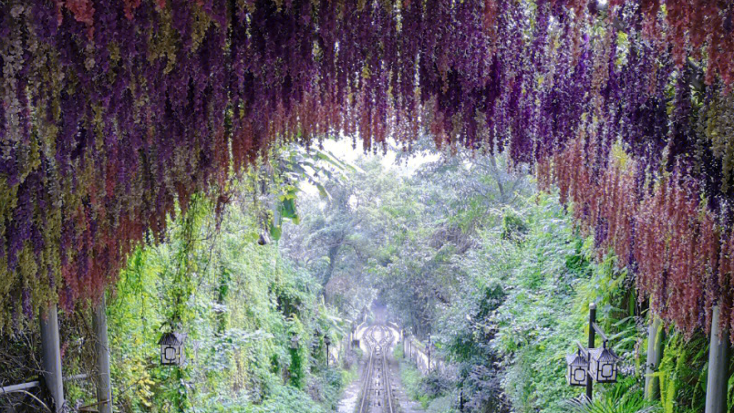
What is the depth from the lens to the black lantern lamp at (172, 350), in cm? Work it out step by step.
Opposite edges: (172, 332), (172, 365)
Actual size across the line of sight: about 34.1 cm
Size in pixels = 365 - 332 = 33 px
Focal length: about 640 px
Distance = focal length * actual size / size in pixels = 640 * 34.1 / 33 = 661.3 cm
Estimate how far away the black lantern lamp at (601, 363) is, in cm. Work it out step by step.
Opposite edges: (603, 345), (603, 383)
Actual size across the line of sight: about 31.8 cm
Size in pixels = 383 - 345 = 38 px
Distance = focal length * actual size / size in pixels = 640 * 31.8 / 38 = 535.6 cm
